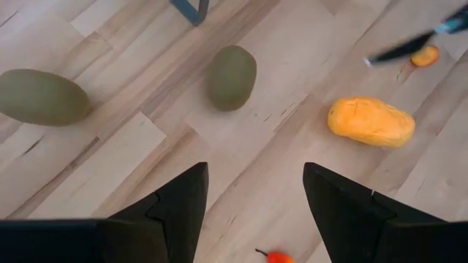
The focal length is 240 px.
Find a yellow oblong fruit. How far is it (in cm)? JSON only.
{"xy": [364, 120], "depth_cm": 26.8}
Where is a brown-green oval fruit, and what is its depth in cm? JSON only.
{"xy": [42, 98], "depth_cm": 20.8}
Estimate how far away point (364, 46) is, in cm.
32.8
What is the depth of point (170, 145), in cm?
27.1
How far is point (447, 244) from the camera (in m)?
0.042
